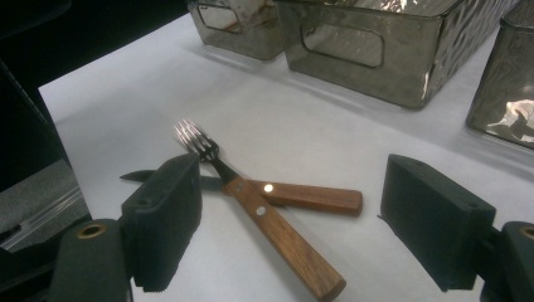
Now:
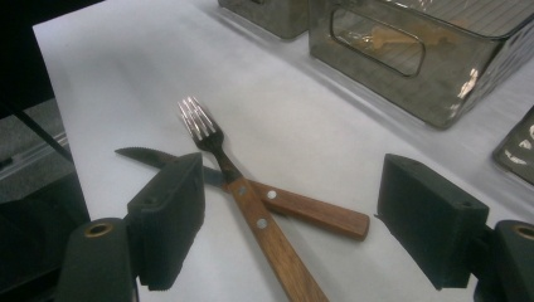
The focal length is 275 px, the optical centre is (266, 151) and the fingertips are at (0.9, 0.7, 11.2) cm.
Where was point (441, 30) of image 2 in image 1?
[391, 21]
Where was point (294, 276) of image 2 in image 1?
[295, 249]
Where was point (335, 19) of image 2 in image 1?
[306, 35]
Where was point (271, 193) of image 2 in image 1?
[268, 186]
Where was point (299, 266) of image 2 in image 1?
[299, 240]
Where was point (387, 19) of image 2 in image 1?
[346, 22]
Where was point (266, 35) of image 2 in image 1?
[248, 61]
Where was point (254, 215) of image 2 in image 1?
[253, 205]
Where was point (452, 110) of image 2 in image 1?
[422, 91]
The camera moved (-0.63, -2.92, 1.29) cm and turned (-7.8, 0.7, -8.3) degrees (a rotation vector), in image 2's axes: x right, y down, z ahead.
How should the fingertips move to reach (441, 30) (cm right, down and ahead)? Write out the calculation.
In image 1: (391, 21)
Lens distortion: small
Without the rotation = (391, 21) rotated by (7.8, -0.7, 8.3) degrees = (417, -6)
Parallax in y = -6 - 30 = -36 px
Pixels from centre = -6 - 151 = -157 px
Depth = (focal length * move down - pixels from centre * move ahead) / parallax = (275 * (-2.92) - (-157) * 1.29) / (-36) = (-803 - (-202.53)) / (-36) = -600.47 / (-36) = 16.7 cm
Right of the camera = (x - centre x) * depth / focal length = (441 - 266) * 16.7 / 275 = 10.6 cm
Down from the camera = (y - centre y) * depth / focal length = (30 - 151) * 16.7 / 275 = -7.3 cm
From the fingertips = (right, down, depth) - fingertips = (10.6, -7.3, 16.7) - (0.9, 0.7, 11.2) = (9.7, -8.0, 5.5) cm
Would the fingertips close on that exact spot? no
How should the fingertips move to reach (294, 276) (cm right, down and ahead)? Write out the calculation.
In image 1: (295, 249)
Lens distortion: small
Without the rotation = (295, 249) rotated by (7.8, -0.7, 8.3) degrees = (279, 211)
Parallax in y = 211 - 276 = -65 px
Pixels from centre = 211 - 151 = 60 px
Depth = (focal length * move down - pixels from centre * move ahead) / parallax = (275 * (-2.92) - 60 * 1.29) / (-65) = (-803 - 77.4) / (-65) = -880.4 / (-65) = 13.5 cm
Right of the camera = (x - centre x) * depth / focal length = (294 - 266) * 13.5 / 275 = 1.4 cm
Down from the camera = (y - centre y) * depth / focal length = (276 - 151) * 13.5 / 275 = 6.1 cm
From the fingertips = (right, down, depth) - fingertips = (1.4, 6.1, 13.5) - (0.9, 0.7, 11.2) = (0.5, 5.4, 2.3) cm
Would the fingertips close on that exact spot? no
